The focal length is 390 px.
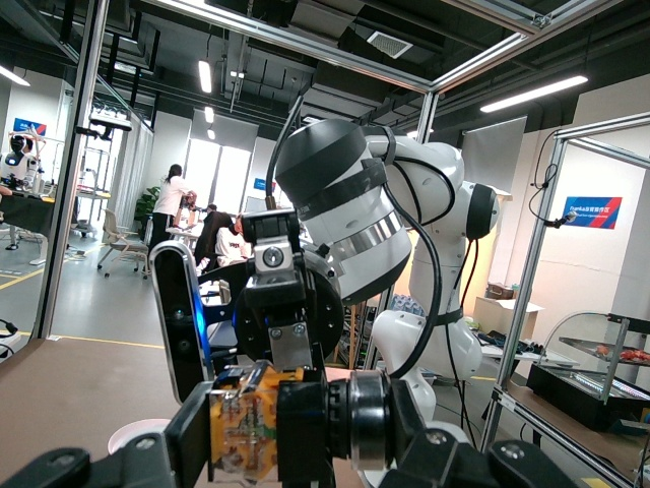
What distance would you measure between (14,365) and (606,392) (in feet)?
6.33

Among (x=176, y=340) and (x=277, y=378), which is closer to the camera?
(x=277, y=378)

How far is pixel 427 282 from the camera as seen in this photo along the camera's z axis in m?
0.78

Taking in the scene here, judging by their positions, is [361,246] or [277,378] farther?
[361,246]

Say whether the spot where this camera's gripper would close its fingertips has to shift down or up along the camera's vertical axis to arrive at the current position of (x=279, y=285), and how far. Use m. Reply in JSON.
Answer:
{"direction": "up", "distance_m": 0.045}

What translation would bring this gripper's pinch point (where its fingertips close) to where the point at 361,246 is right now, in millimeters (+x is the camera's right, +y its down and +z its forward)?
(40, -64, 189)

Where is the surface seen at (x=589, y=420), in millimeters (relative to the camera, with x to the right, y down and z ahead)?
(989, 651, 1476)

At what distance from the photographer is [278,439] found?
12.4 cm

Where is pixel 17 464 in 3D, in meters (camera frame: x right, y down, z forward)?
(-0.560, 0.389, 0.708)

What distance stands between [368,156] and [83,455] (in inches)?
12.14

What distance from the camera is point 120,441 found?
799mm

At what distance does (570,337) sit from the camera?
1717 mm

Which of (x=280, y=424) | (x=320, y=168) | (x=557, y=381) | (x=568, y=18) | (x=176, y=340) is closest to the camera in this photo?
(x=280, y=424)

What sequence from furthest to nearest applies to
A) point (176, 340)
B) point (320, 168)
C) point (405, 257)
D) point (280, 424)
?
point (405, 257) > point (320, 168) > point (176, 340) > point (280, 424)

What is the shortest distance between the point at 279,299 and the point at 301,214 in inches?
7.10

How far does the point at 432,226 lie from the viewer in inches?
27.01

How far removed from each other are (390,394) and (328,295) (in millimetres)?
109

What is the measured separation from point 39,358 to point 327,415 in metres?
1.26

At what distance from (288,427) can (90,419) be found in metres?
0.96

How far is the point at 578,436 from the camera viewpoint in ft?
4.59

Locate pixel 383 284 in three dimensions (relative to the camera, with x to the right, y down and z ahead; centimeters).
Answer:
(5.0, 3.2, 35.8)

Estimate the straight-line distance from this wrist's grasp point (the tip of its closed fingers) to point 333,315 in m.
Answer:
0.09

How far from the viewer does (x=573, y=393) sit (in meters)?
1.57

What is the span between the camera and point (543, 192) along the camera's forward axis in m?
1.67

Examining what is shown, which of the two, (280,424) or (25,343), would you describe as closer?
(280,424)

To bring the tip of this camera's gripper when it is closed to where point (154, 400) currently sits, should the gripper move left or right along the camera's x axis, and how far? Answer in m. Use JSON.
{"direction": "left", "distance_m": 0.435}

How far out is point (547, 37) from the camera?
0.99m
